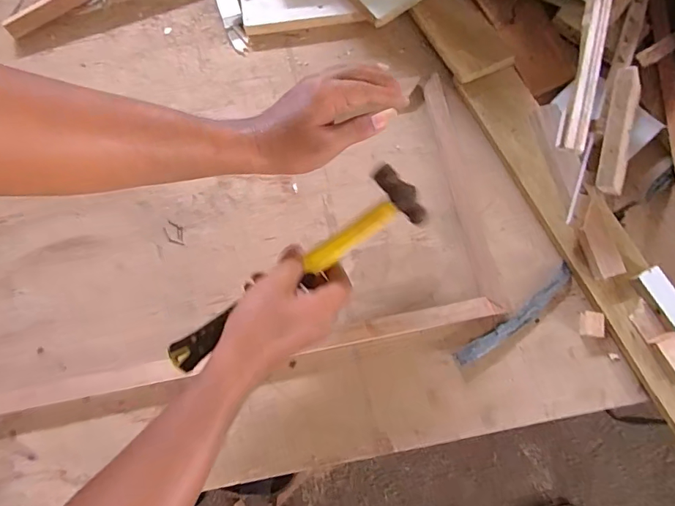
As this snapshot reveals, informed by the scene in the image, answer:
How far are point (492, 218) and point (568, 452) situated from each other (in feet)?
3.260

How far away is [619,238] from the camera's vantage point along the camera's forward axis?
526 mm

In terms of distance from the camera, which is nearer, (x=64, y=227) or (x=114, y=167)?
(x=114, y=167)

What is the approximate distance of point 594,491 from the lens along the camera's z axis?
1.176m

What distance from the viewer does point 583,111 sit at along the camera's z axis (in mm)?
486

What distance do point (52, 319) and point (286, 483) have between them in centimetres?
88.7

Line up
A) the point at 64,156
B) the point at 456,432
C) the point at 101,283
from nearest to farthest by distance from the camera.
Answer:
the point at 64,156 < the point at 456,432 < the point at 101,283

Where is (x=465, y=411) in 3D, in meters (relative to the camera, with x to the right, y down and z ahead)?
(0.140, 0.174, 0.491)

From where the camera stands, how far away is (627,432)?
4.060ft

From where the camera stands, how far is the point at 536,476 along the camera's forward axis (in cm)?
120.5

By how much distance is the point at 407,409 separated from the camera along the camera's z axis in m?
0.493

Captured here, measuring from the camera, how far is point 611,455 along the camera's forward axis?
1.221 meters

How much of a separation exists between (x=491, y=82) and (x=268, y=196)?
0.328 m

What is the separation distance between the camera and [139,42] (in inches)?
24.70

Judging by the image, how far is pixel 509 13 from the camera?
0.593 metres

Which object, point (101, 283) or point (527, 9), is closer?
point (101, 283)

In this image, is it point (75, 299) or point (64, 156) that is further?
point (75, 299)

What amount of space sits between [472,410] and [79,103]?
47.0cm

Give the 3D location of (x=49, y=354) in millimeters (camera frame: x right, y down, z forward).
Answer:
(-332, 117, 516)

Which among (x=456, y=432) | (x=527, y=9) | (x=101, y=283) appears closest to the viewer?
(x=456, y=432)

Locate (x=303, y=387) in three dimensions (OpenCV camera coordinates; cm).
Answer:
(-3.8, 15.3, 50.5)

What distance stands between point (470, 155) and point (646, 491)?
1.161 m

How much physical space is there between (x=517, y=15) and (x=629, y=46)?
142 millimetres
